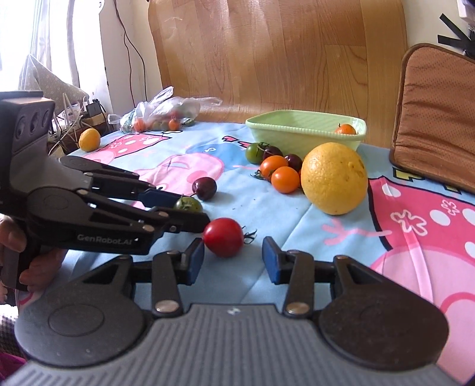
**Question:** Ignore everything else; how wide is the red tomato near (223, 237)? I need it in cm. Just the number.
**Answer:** 2.8

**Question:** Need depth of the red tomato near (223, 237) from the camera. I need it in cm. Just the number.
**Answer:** 14.1

